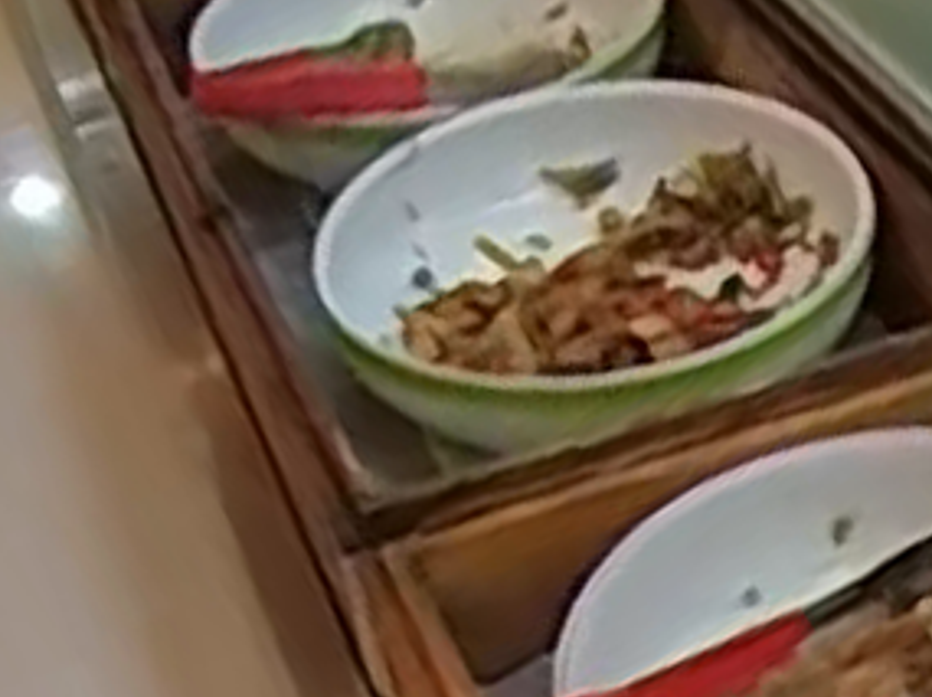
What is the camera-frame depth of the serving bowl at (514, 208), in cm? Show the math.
Edge pixels: (340, 346), (868, 175)
True size across the line of sight ≈ 24.7 cm
Apparent size = √((868 - 340)² + (346 - 175)²) = 555 px
Focal length ≈ 2210 px
Distance from the camera = focal length × true size / apparent size = 2210 × 24.7 / 555 = 98.4 cm
